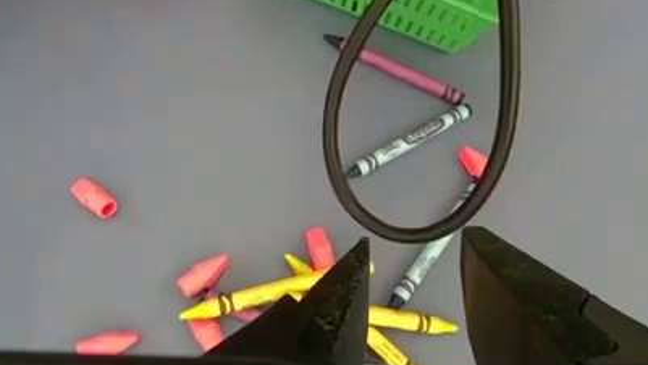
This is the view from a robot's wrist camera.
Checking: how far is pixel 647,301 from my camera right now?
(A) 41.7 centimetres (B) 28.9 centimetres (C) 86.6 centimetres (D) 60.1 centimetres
B
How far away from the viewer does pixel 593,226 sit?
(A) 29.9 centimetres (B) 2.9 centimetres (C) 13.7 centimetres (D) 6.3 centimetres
A
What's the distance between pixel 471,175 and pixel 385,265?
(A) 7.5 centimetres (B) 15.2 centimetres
A
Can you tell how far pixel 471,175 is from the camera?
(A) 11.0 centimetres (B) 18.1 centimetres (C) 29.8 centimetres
C
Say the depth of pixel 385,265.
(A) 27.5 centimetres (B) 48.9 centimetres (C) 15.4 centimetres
A
